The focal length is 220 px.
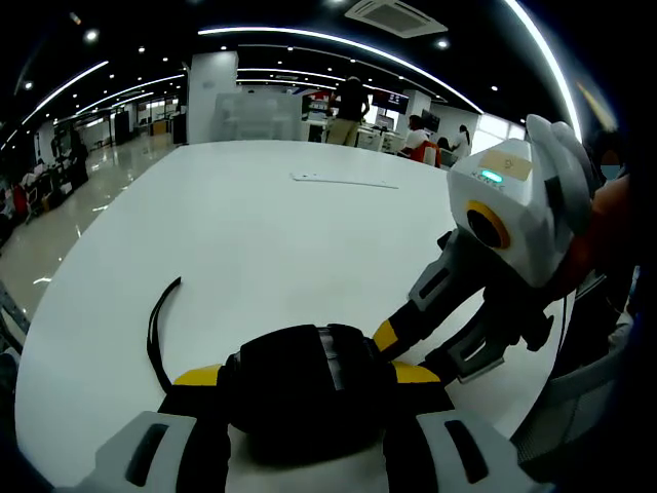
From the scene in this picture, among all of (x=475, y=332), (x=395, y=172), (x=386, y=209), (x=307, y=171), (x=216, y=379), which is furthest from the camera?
(x=395, y=172)

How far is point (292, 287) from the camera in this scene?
22.0cm

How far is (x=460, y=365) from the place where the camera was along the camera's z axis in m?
0.105

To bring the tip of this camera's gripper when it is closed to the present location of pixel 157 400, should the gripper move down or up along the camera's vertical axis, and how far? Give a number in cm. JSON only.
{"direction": "down", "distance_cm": 5.2}

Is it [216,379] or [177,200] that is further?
[177,200]

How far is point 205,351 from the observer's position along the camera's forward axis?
0.152m

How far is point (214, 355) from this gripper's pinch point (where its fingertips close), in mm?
99

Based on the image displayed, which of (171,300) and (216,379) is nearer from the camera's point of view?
(216,379)

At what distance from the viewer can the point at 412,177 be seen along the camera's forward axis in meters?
0.641

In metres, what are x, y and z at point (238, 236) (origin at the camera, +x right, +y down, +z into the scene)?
(-0.107, -0.030, 0.272)

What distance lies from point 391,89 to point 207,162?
23.099ft

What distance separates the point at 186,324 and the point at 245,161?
1.705 feet

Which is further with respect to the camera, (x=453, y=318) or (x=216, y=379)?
(x=453, y=318)

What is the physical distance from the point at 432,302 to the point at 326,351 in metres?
0.101

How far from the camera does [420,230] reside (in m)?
0.342

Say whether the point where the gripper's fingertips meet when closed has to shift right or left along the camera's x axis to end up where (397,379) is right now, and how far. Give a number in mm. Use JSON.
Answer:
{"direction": "right", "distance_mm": 31}

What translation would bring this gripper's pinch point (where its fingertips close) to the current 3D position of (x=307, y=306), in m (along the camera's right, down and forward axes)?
(-0.015, -0.014, 0.087)

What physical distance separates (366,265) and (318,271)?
6.1 cm

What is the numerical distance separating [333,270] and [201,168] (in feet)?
1.613

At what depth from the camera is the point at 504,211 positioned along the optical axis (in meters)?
0.073

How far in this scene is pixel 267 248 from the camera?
0.859 feet

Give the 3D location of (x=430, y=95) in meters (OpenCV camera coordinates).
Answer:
(3.477, -5.170, 4.717)

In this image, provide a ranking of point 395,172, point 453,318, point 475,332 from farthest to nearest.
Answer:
point 395,172
point 453,318
point 475,332

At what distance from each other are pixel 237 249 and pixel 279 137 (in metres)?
0.978

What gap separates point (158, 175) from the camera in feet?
1.501

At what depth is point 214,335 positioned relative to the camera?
6.50 inches

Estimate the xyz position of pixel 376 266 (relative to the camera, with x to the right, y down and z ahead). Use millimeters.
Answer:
(68, 8, 258)
